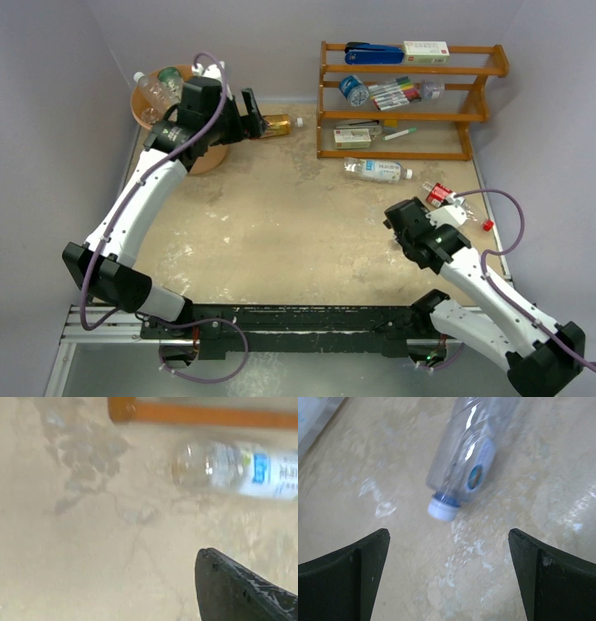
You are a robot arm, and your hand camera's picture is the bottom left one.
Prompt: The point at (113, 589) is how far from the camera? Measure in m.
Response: Somewhere near 0.498 metres.

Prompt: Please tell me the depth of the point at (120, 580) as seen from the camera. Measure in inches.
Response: The camera is 19.8 inches from the point at (120, 580).

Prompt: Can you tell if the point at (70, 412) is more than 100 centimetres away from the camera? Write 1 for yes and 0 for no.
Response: 0

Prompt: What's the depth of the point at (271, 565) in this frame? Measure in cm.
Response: I'd estimate 61.8 centimetres.

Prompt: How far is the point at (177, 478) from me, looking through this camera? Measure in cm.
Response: Depth: 54.7 centimetres.

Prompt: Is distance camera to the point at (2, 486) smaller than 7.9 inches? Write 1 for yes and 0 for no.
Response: 0

